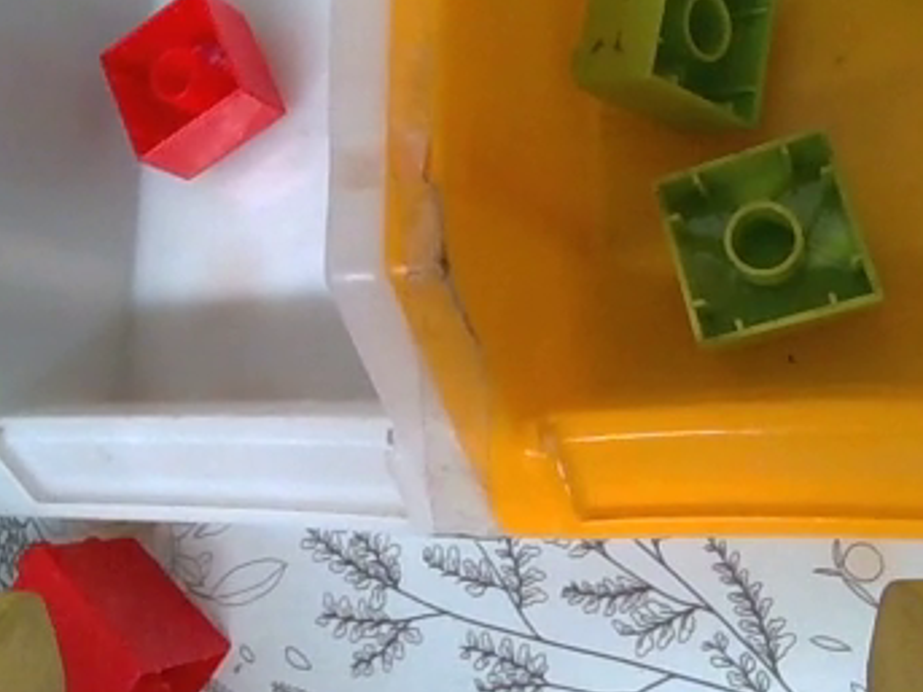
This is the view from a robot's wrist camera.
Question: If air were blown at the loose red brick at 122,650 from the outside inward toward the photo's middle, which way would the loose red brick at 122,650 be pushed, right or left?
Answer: right

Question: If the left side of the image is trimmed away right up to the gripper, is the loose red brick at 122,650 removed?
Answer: yes

